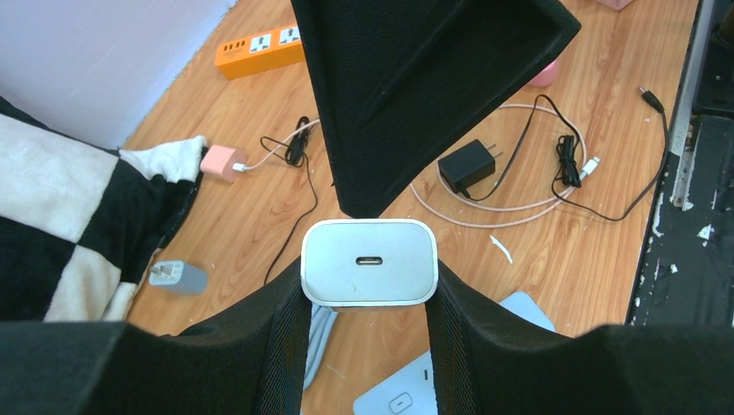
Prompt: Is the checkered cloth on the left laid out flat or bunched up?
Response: The checkered cloth is bunched up in a loose heap.

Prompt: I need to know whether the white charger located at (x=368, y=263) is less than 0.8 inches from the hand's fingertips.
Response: No

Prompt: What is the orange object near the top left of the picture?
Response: A power strip

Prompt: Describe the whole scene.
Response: A black gripper holds a white block with a small slot in its face above a wood-grain surface. Around it are chargers, a black power adapter, coiled cables, an orange power strip and a black and white checkered cloth. A pale wall is at the upper left, and a dark, scuffed area runs along the right side.

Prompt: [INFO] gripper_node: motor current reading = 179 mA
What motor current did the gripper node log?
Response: The gripper node logged a motor current of 179 mA.

